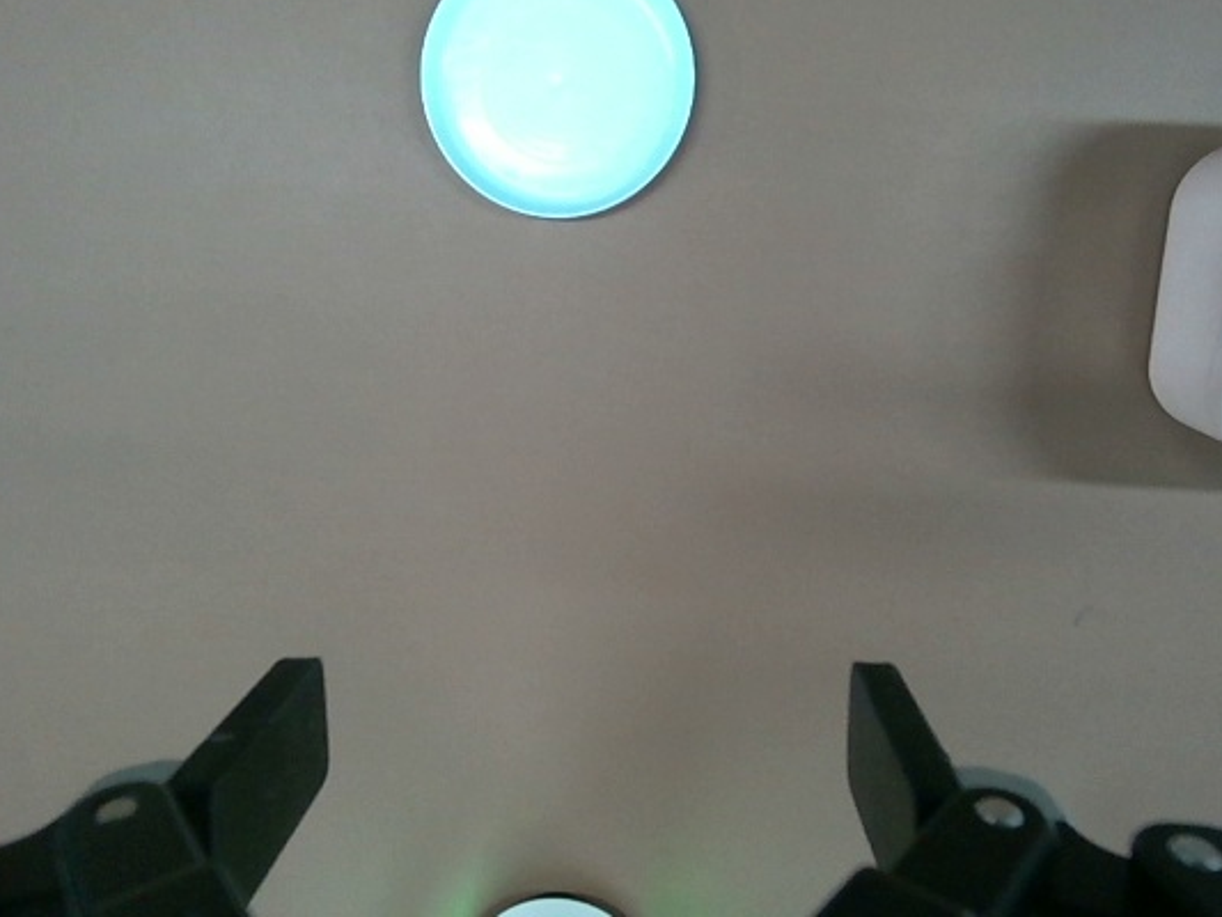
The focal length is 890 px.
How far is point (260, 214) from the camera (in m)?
0.633
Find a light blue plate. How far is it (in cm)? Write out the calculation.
Position in the image: (555, 56)
Opposite edges: (423, 75), (693, 75)
Size in pixels = 693 - 423 = 270 px
True size: about 18.4 cm
Distance = focal length * true size / size in pixels = 890 * 18.4 / 270 = 60.7 cm
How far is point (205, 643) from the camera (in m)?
0.685
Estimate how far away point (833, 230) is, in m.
0.628
